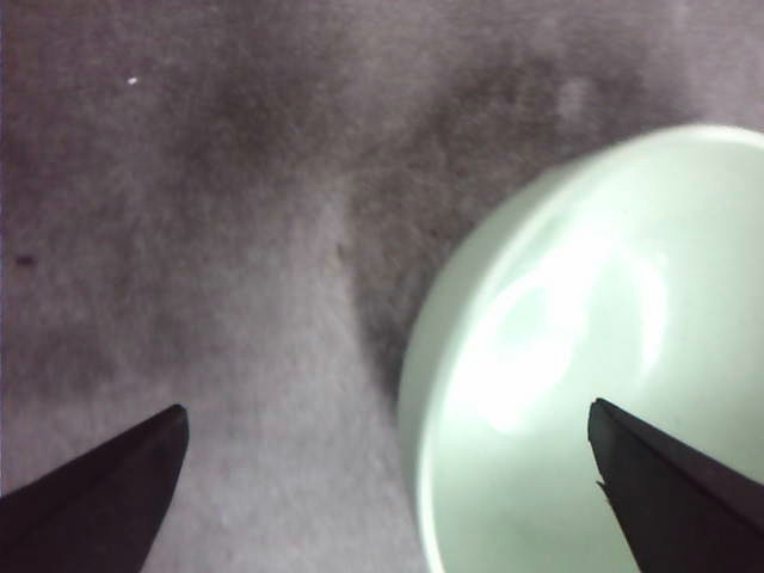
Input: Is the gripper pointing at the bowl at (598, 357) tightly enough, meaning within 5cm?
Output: no
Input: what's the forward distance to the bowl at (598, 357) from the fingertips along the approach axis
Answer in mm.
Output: about 55mm
